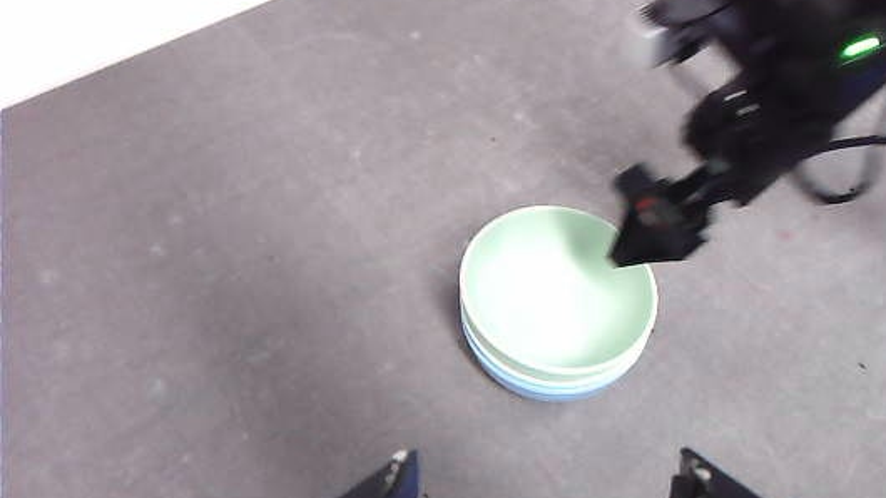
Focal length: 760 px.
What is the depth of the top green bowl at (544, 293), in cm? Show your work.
Actual size ≈ 13.3 cm
Edge pixels: (494, 220), (617, 361)
Apparent size = sqrt((617 - 494)^2 + (361 - 220)^2) = 187 px
Distance from the camera = focal length * actual size / apparent size = 760 * 13.3 / 187 = 54.1 cm
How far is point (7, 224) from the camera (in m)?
0.61
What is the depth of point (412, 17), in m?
0.79
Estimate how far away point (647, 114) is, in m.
0.74
